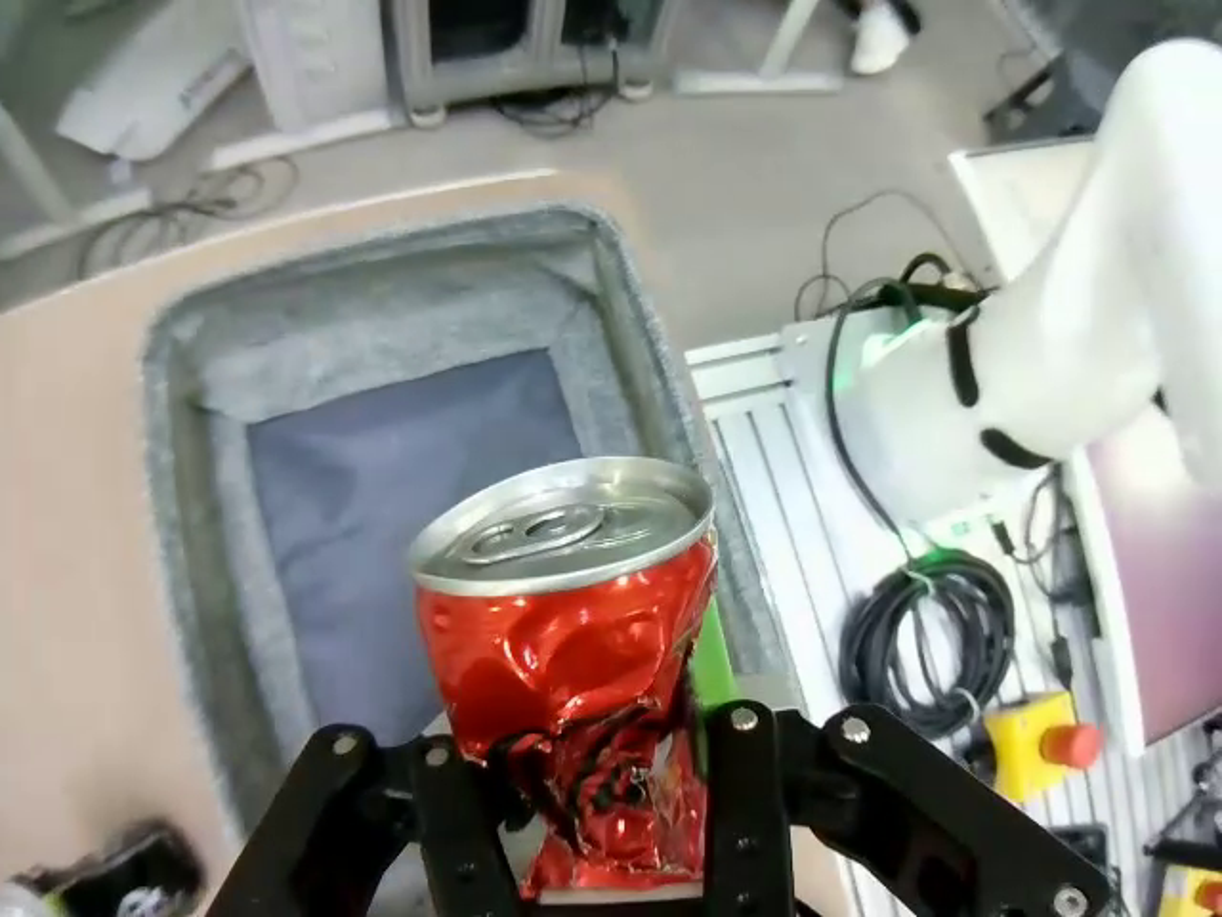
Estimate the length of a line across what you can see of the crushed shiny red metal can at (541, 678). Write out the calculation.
Actual size: about 4.4 cm
Edges: (438, 685), (688, 669)
Size in the image = sqrt((688 - 438)^2 + (685 - 669)^2) = 251 px
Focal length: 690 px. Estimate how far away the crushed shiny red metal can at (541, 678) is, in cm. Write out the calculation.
Distance from the camera = focal length * actual size / size in the image = 690 * 4.4 / 251 = 12.1 cm
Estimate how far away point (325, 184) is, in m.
1.283
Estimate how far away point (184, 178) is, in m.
1.229
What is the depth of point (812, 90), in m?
1.603
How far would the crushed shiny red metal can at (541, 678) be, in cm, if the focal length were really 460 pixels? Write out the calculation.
Distance from the camera = focal length * actual size / size in the image = 460 * 4.4 / 251 = 8.1 cm
